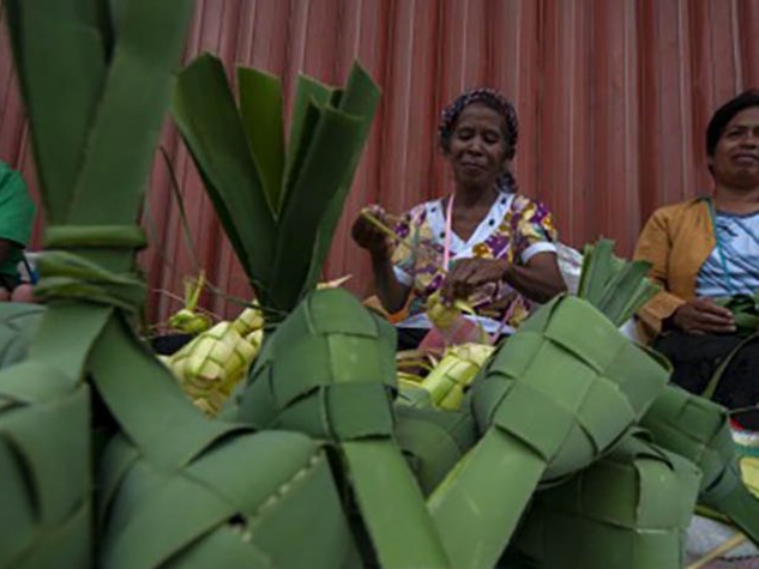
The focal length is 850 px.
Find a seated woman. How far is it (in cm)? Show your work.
Location: (468, 230)
Opposite edges: (415, 345), (501, 96)
Apparent size = √((501 − 415)² + (345 − 96)²) = 263 px
Real size ≈ 70.3 cm
Distance = focal length × real size / apparent size = 850 × 70.3 / 263 = 227.2 cm
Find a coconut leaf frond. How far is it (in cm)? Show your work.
Location: (275, 175)
Opposite edges: (253, 70), (299, 300)
Apparent size = √((299 − 253)² + (300 − 70)²) = 235 px
Real size ≈ 16.5 cm
Distance = focal length × real size / apparent size = 850 × 16.5 / 235 = 59.7 cm
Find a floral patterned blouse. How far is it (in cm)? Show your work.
Location: (487, 241)
Opposite edges: (396, 274), (555, 234)
Apparent size = √((555 − 396)² + (274 − 234)²) = 164 px
Real size ≈ 43.8 cm
Distance = focal length × real size / apparent size = 850 × 43.8 / 164 = 227.0 cm
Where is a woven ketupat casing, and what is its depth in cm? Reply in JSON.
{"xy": [360, 423], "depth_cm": 50.2}
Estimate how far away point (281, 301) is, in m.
0.600
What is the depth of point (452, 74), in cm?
255.7
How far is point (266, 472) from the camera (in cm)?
44.7
